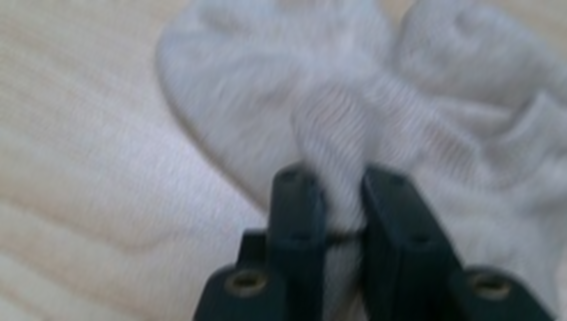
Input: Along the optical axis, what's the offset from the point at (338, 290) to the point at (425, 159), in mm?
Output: The depth offset of the point at (425, 159) relative to the point at (338, 290) is 37mm.
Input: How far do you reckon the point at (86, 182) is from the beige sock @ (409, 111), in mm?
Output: A string stretched from the point at (86, 182) to the beige sock @ (409, 111) would measure 91mm.
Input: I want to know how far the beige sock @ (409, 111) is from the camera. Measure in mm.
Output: From the look of it, the beige sock @ (409, 111) is 136mm from the camera.
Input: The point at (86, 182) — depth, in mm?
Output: The camera is separated from the point at (86, 182) by 139mm.
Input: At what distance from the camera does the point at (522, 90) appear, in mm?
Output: The z-distance from the camera to the point at (522, 90) is 148mm.
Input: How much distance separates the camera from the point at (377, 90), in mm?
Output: Seen from the camera, the point at (377, 90) lies at a depth of 140mm.
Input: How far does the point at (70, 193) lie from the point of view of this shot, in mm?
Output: The point at (70, 193) is at a depth of 137mm.
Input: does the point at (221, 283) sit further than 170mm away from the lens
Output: No.
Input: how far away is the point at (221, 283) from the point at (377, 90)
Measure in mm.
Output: Taking depth into account, the point at (377, 90) and the point at (221, 283) are 86mm apart.
